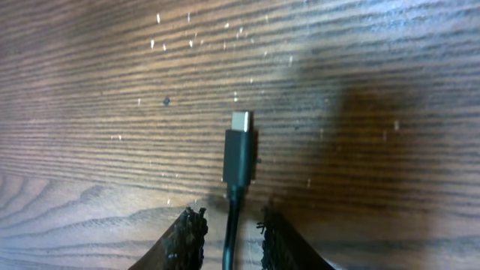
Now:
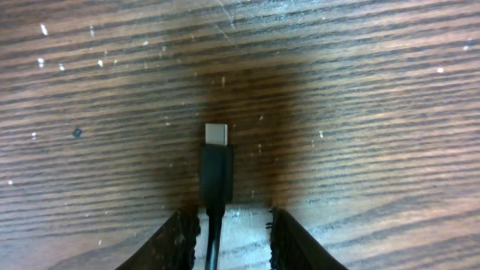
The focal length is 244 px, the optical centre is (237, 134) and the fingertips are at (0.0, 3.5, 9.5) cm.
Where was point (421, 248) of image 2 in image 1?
out of view
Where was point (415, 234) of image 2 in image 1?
out of view
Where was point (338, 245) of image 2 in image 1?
out of view
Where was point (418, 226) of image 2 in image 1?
out of view
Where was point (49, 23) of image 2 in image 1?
[162, 13]
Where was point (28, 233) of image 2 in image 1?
[124, 180]
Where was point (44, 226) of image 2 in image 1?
[134, 177]
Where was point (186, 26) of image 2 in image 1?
[262, 8]
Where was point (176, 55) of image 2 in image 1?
[250, 36]
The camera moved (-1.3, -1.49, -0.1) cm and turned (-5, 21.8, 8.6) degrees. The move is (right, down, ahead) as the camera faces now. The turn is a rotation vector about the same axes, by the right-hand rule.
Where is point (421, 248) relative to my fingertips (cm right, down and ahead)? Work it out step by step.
Match in image 1: out of view, so can't triangulate
Depth by eye ≈ 10.0 cm
Right of the camera = (x - centre x) · depth / focal length = (421 - 237) · 10.0 / 244 = 7.5 cm
Down from the camera = (y - centre y) · depth / focal length = (248 - 134) · 10.0 / 244 = 4.7 cm
From the fingertips = (right, down, depth) - fingertips = (7.5, 4.7, 10.0) - (0.0, 3.5, 9.5) = (7.5, 1.2, 0.5) cm
Between the fingers? no
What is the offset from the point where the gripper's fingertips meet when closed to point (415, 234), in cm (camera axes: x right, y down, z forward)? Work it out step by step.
Match in image 1: out of view, so can't triangulate
Depth by eye ≈ 9.8 cm
Right of the camera = (x - centre x) · depth / focal length = (415 - 237) · 9.8 / 244 = 7.1 cm
Down from the camera = (y - centre y) · depth / focal length = (234 - 134) · 9.8 / 244 = 4.0 cm
From the fingertips = (right, down, depth) - fingertips = (7.1, 4.0, 9.8) - (0.0, 3.5, 9.5) = (7.1, 0.5, 0.3) cm
Between the fingers? no
